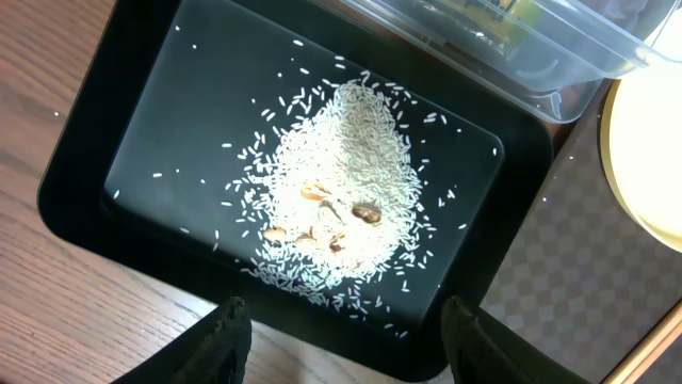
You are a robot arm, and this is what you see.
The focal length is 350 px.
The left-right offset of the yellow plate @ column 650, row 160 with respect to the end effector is 230 millimetres to the right.
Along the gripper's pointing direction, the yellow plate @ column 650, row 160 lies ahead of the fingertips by 170 millimetres.
